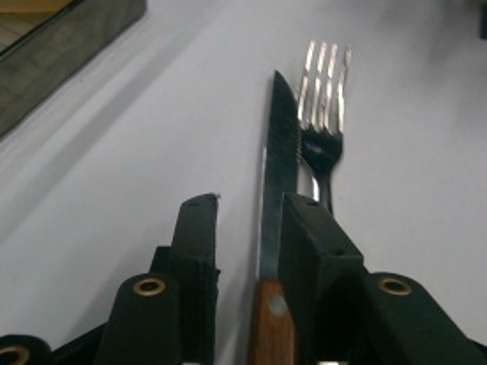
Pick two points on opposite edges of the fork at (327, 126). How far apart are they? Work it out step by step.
Actual size ≈ 2.0 cm
Edge pixels: (301, 125), (343, 128)
Apparent size = √((343 - 301)² + (128 - 125)²) = 42 px
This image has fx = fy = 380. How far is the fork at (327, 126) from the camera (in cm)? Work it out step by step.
Depth = focal length · actual size / apparent size = 380 · 2.0 / 42 = 18.1 cm
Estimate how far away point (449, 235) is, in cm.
15.4
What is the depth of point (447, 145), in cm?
17.9
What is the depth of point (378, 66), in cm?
20.5
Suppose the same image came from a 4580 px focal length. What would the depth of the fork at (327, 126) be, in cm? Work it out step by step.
Depth = focal length · actual size / apparent size = 4580 · 2.0 / 42 = 218.1 cm
